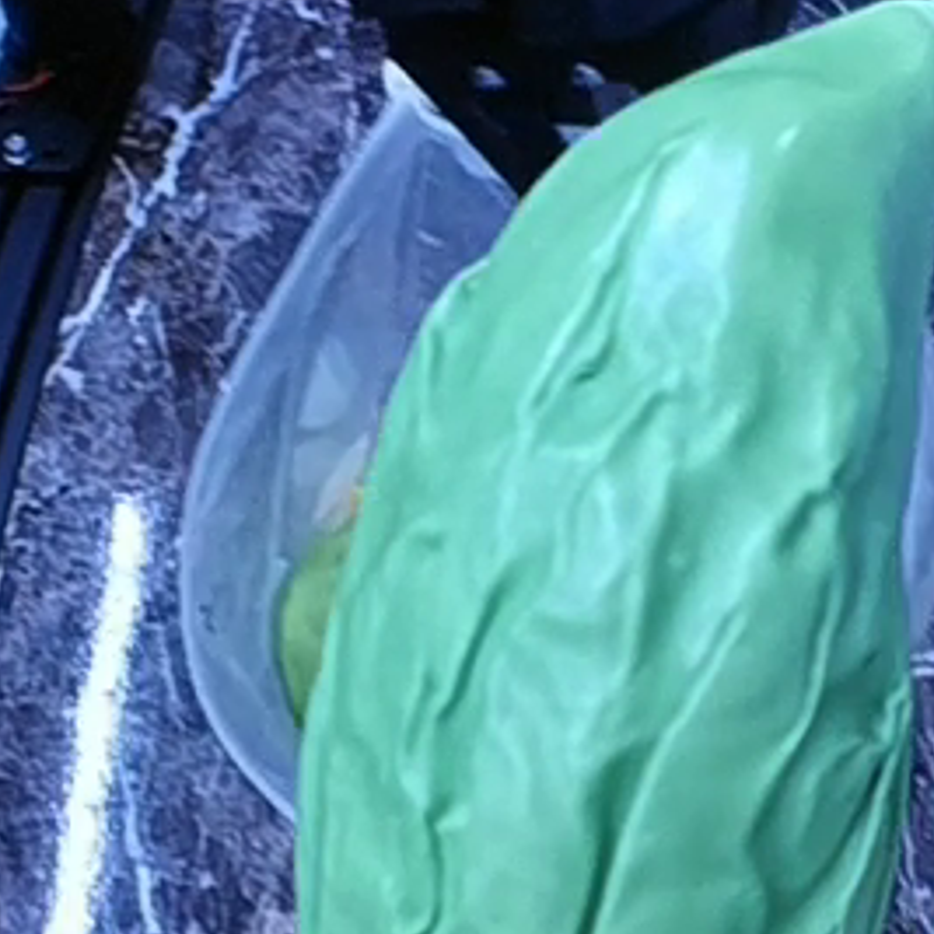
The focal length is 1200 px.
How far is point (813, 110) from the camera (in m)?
0.07
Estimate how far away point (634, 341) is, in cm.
6.3
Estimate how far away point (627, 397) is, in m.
0.06
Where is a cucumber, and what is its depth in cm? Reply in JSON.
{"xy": [606, 760], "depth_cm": 6.3}
